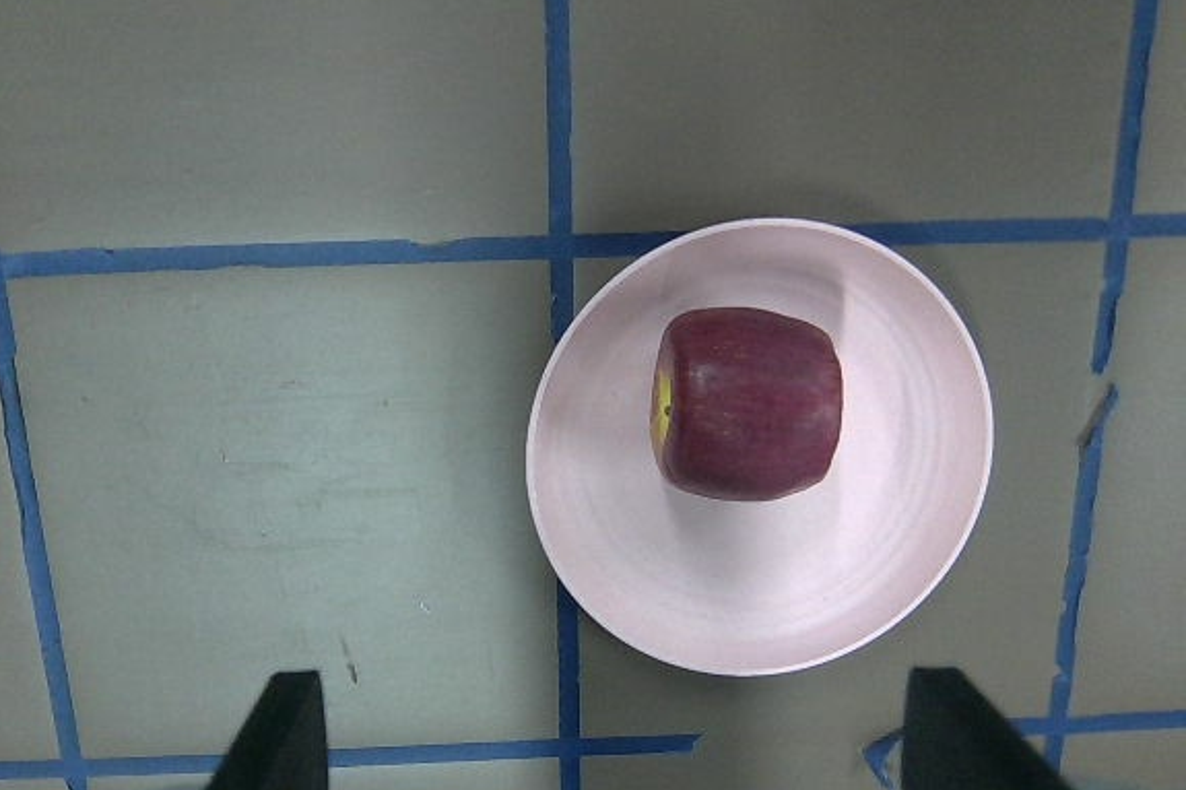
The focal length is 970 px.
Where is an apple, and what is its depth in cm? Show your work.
Pixel: (747, 378)
Opposite edges: (746, 308), (746, 500)
Span in pixels = 500 - 308 = 192 px
Actual span ≈ 7.2 cm
Depth = focal length × actual span / span in pixels = 970 × 7.2 / 192 = 36.4 cm
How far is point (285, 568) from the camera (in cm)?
43.9
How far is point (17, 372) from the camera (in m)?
0.41
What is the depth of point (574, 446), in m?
0.42
